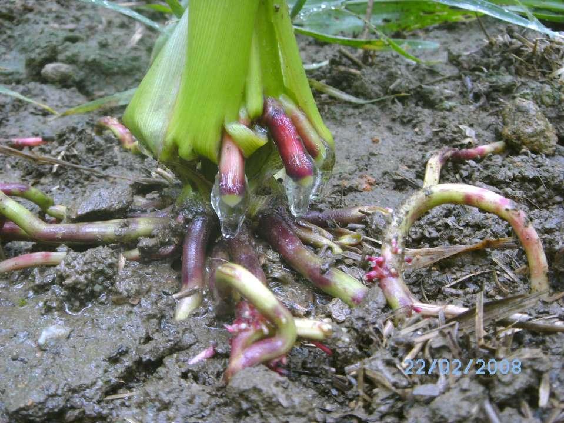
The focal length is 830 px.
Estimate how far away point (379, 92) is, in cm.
47.3
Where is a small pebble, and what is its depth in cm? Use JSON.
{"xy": [53, 336], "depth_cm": 32.1}
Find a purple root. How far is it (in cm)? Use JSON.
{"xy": [309, 260], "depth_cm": 33.3}
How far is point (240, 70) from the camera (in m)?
0.309
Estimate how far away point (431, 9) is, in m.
0.495
